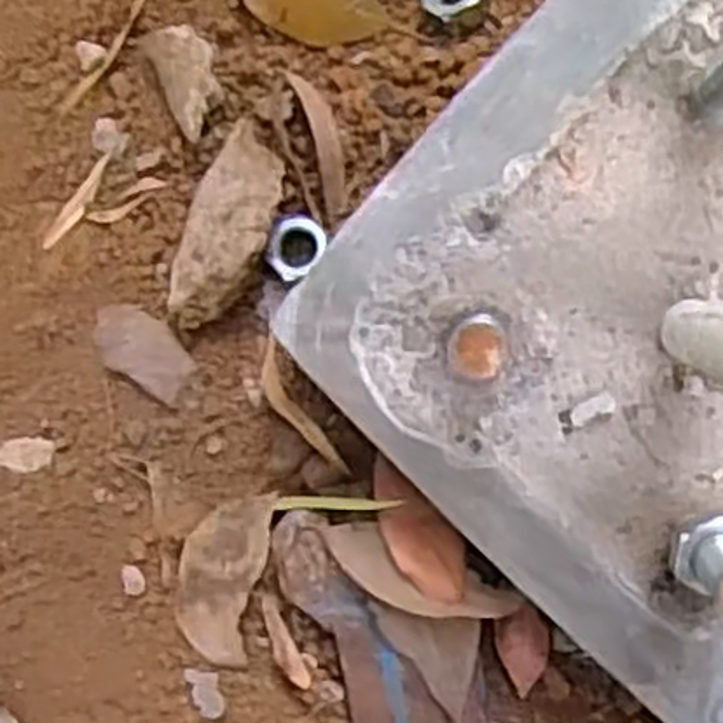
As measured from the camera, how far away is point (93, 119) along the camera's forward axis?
0.474 meters

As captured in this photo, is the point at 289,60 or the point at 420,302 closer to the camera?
the point at 420,302

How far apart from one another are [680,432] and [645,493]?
2.2cm

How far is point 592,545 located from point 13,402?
24.3 cm

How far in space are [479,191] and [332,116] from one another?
0.106 metres

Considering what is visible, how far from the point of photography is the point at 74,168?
476 mm

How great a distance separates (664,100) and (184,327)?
0.195m

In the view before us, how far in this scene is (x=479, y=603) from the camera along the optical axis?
40.1cm

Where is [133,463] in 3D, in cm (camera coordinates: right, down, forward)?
(-9.0, 4.1, 45.6)

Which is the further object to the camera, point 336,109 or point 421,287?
point 336,109

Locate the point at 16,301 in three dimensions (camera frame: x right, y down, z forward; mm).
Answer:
(-141, -24, 474)

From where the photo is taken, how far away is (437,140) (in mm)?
365

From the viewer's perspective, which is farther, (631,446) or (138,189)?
(138,189)

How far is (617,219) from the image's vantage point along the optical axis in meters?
0.359

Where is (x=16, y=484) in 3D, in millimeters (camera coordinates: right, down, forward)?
(-138, 49, 460)

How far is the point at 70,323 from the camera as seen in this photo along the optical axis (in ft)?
1.539

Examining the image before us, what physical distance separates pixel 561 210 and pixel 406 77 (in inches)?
4.27

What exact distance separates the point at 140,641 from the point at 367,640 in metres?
0.095

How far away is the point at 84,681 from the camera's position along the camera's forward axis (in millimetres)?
457

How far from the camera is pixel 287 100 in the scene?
450 mm

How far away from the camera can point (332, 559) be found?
41.4 cm
